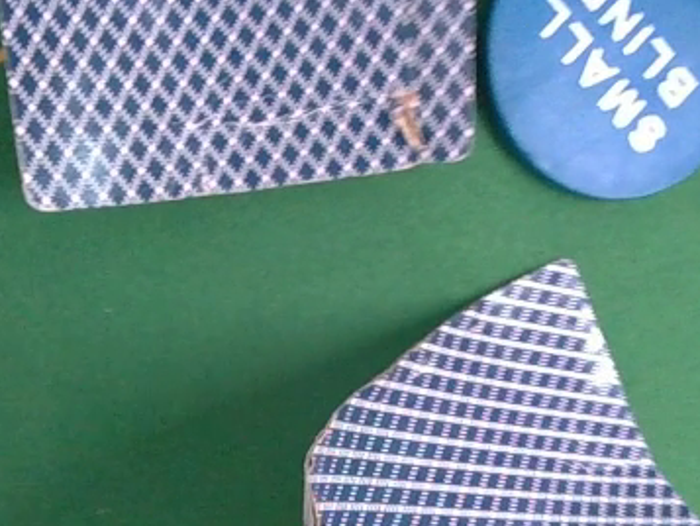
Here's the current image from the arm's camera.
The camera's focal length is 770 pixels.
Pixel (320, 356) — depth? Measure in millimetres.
The depth is 127 mm.

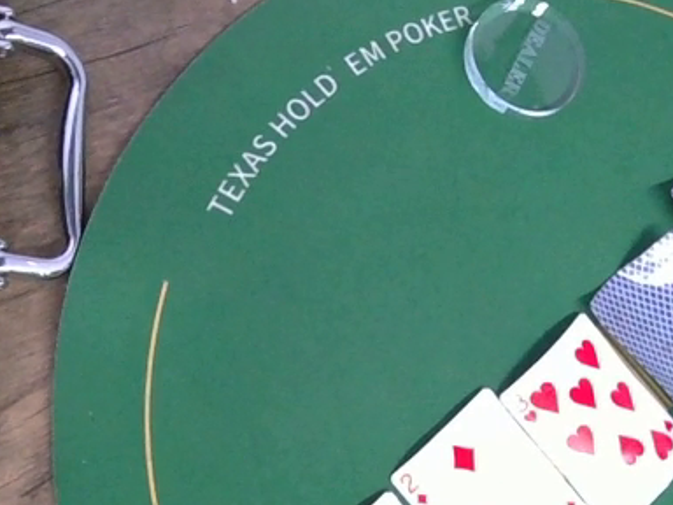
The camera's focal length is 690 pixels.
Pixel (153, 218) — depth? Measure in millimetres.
The depth is 294 mm.

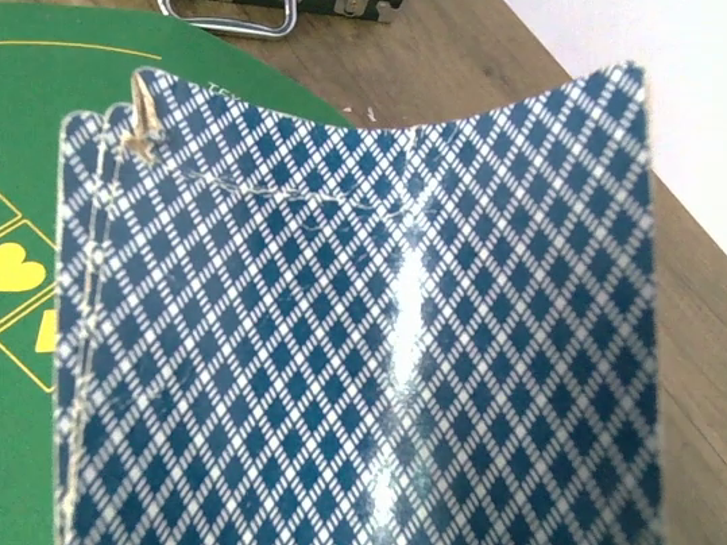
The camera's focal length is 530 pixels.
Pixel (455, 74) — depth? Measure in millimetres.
The depth is 477 mm.

